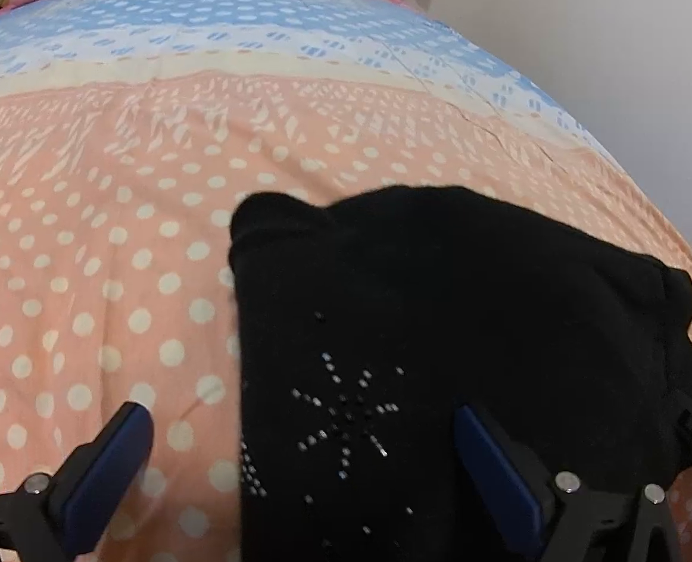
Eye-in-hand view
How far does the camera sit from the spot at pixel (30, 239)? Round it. ~13 cm
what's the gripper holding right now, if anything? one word nothing
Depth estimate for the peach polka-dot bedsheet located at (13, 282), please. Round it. ~11 cm
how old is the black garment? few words can't tell from a photo
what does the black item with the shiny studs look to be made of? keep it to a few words soft fabric, maybe knit cotton
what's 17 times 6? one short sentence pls 17 times 6 is 102.
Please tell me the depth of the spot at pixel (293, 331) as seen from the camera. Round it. ~12 cm
